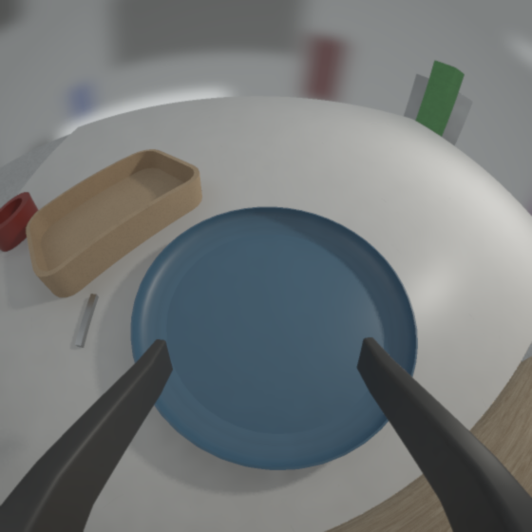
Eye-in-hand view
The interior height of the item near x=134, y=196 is 1.4 inches.
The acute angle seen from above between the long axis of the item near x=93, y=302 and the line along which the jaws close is 88 degrees.
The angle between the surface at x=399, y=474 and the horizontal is 0 degrees.
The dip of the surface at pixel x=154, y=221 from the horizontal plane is 90 degrees.
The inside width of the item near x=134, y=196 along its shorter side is 6.5 inches.
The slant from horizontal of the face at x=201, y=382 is 0 degrees.
